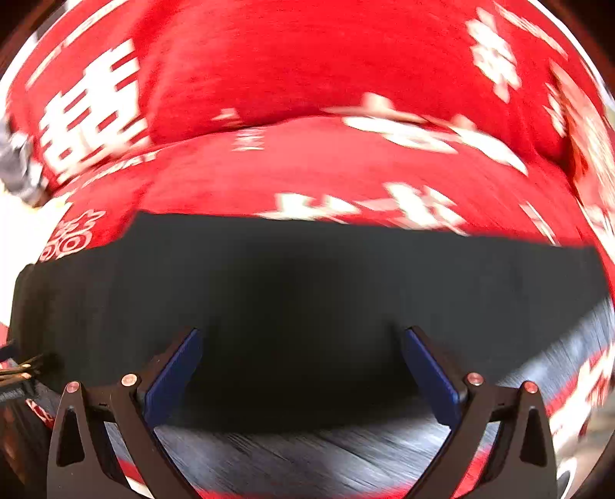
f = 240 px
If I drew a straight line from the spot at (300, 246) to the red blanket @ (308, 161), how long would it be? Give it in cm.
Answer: 14.9 cm.
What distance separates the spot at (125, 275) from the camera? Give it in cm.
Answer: 15.5 cm.
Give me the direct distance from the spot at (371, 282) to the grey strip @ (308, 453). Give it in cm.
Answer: 11.0 cm.
